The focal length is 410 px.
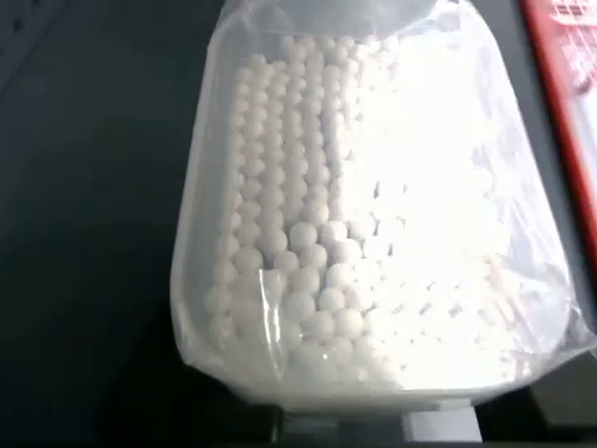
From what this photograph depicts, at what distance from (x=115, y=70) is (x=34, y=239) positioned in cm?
10.3

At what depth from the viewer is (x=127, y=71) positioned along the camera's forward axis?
0.746 ft

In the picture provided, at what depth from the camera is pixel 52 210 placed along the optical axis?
0.189 meters

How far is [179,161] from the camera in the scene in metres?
0.199

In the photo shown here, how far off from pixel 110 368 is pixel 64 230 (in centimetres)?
6.7

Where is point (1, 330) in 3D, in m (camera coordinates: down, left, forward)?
(0.042, 0.118, 0.165)

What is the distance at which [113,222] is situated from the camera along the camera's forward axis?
0.186m

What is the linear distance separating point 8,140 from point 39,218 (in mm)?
52

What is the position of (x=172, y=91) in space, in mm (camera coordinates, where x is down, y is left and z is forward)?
(-69, 66, 218)

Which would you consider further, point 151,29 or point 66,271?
point 151,29

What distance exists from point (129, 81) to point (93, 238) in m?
0.092

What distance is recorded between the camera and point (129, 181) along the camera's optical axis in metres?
0.194

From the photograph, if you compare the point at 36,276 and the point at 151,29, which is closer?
the point at 36,276

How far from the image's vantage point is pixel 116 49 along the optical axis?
238 millimetres

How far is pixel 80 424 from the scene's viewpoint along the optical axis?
0.492 feet

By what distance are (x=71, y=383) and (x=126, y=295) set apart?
3.8cm

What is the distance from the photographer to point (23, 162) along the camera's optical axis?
201mm

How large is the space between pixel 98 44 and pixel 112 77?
0.109 ft

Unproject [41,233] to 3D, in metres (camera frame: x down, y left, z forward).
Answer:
(0.004, 0.114, 0.184)

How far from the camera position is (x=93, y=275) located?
17.6 centimetres
